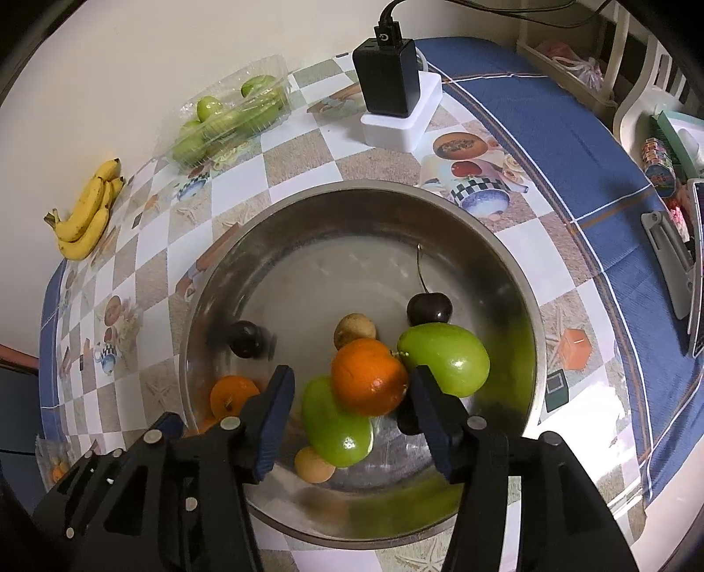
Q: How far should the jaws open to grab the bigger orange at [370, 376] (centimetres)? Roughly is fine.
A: 3 cm
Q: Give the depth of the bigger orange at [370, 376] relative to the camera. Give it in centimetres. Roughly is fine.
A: Close to 12 cm.
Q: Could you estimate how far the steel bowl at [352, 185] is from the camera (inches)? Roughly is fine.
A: Looks like 7 in.
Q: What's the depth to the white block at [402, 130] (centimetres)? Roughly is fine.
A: I'd say 19 cm.
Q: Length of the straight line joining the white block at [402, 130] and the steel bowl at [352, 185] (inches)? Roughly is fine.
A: I get 3 in.
